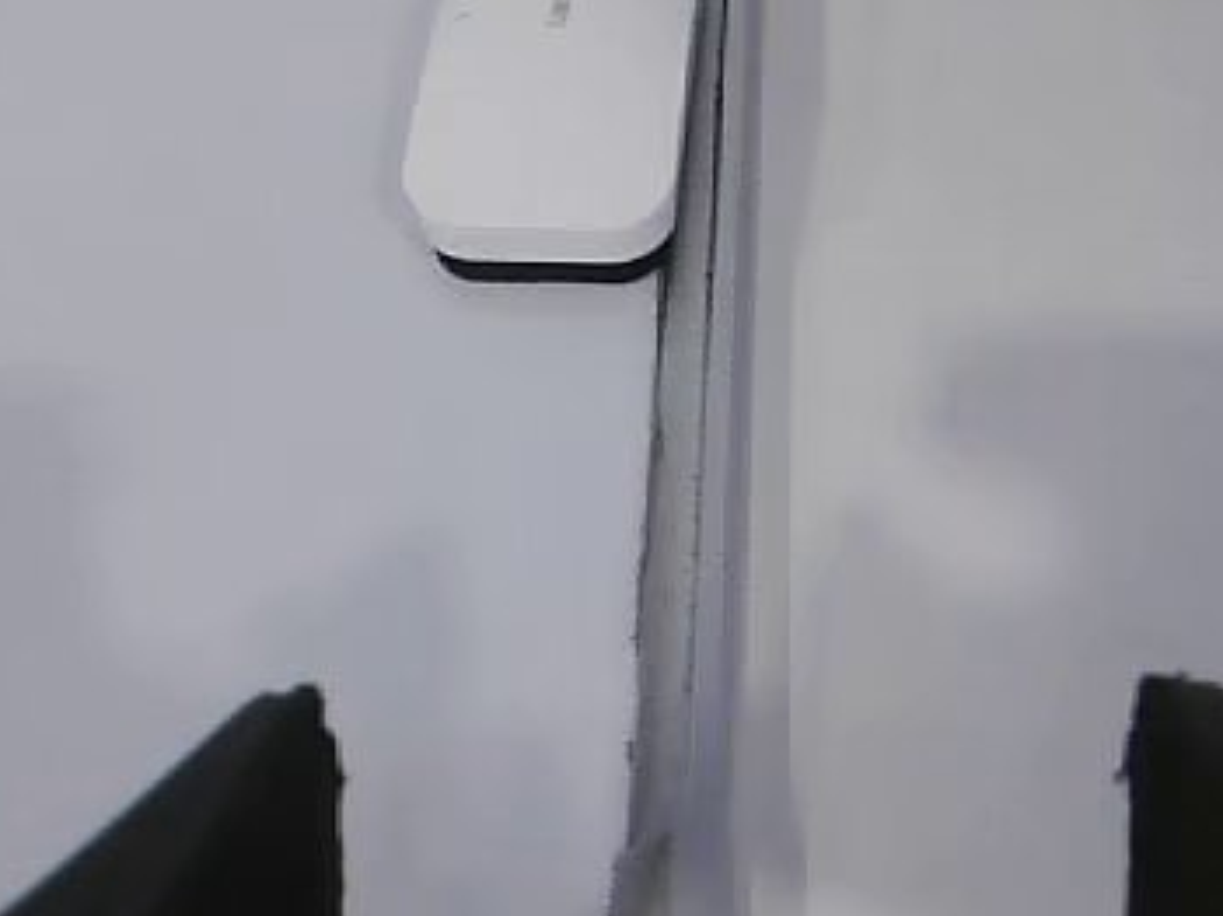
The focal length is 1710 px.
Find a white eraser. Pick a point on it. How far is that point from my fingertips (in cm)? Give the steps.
Where the fingertips would meet: at (725, 792), depth ~ 12.1 cm
White eraser: at (550, 110), depth ~ 39.0 cm
Ahead = object depth - fingertip depth = 39.0 - 12.1 = 26.9 cm
Right of the fingertips ~ -4.2 cm
Down from the fingertips ~ -9.9 cm
Total distance = sqrt(ahead**2 + right**2 + down**2) = sqrt(26.9**2 + (-4.2)**2 + (-9.9)**2) = 29.0 cm
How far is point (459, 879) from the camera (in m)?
0.303
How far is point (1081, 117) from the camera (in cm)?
42.3
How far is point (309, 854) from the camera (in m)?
0.110
